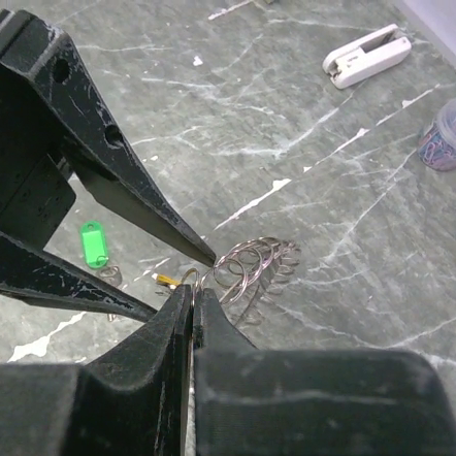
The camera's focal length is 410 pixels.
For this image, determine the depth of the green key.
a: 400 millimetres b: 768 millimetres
a
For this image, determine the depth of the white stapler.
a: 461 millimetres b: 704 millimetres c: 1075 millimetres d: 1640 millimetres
a
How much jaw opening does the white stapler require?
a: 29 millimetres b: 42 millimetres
b
